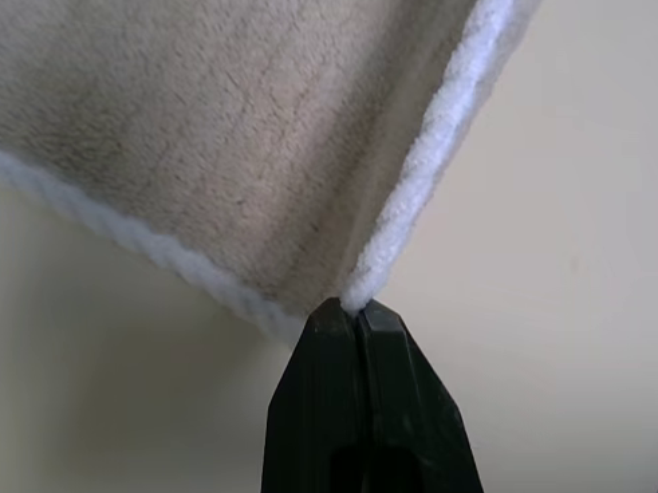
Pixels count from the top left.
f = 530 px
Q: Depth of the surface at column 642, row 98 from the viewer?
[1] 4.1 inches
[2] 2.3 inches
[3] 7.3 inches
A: 3
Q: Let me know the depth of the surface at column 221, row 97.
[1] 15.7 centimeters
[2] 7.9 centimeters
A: 1
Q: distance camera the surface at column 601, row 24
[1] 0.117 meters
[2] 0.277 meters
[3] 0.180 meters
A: 3
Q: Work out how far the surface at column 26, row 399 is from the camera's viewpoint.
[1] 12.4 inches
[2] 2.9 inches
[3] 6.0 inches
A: 3
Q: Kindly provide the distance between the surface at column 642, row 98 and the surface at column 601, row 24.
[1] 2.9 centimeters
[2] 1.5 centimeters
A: 1
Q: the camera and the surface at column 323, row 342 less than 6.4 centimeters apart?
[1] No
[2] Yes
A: 1
